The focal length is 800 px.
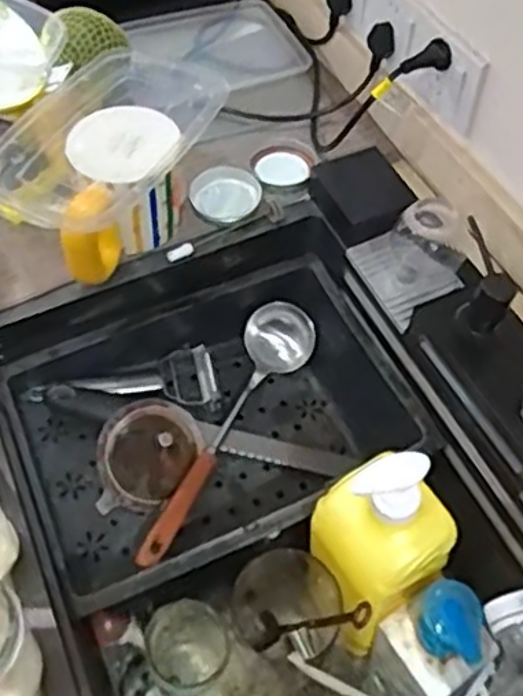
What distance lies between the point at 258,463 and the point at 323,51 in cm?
44.8

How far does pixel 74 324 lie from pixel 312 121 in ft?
1.045

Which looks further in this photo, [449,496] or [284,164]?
[284,164]

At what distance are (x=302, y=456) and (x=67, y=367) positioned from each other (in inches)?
8.94

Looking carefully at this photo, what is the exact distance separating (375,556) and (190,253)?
0.303 meters

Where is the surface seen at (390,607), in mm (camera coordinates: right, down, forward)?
(94, 189, 624)

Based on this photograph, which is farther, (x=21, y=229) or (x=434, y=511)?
(x=21, y=229)

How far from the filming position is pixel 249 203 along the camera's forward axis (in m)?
0.755

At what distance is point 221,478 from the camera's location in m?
0.726

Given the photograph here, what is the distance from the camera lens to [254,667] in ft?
2.327

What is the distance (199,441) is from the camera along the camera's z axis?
71.9 centimetres

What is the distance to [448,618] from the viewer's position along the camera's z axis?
0.582m

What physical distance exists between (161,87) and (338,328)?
28.2cm

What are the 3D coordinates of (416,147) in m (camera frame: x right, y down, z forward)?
(0.153, -0.197, 0.776)

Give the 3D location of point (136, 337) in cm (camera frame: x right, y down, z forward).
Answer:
(-11.6, -1.1, 74.7)

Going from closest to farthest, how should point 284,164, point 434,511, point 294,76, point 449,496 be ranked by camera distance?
1. point 434,511
2. point 449,496
3. point 284,164
4. point 294,76

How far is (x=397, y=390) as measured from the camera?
0.724 metres

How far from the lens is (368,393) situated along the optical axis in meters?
0.753

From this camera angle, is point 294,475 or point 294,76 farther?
point 294,76

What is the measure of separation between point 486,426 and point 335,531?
0.152 metres

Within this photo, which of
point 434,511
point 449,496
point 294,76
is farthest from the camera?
point 294,76

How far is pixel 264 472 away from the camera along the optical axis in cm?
73.4

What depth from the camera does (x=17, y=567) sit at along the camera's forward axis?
559 millimetres
